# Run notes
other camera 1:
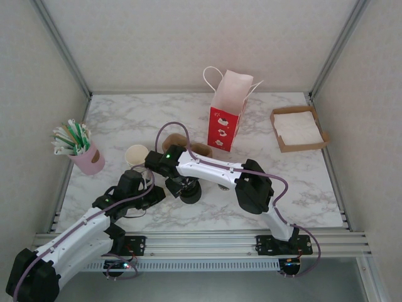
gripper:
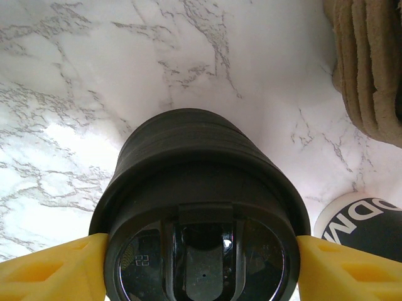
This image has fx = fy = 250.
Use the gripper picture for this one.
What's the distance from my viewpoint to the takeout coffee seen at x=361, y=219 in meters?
roughly 0.170 m
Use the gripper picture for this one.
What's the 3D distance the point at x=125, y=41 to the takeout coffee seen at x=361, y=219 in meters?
roughly 0.188 m
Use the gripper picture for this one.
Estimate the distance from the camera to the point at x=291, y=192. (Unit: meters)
roughly 0.092 m
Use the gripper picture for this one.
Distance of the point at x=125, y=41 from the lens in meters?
roughly 0.126 m
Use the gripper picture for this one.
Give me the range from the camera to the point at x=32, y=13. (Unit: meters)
roughly 0.114 m
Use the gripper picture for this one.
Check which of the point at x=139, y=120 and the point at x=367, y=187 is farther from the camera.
the point at x=367, y=187
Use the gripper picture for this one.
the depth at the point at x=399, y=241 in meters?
roughly 0.145 m
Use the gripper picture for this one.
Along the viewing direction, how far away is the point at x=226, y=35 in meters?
roughly 0.135 m
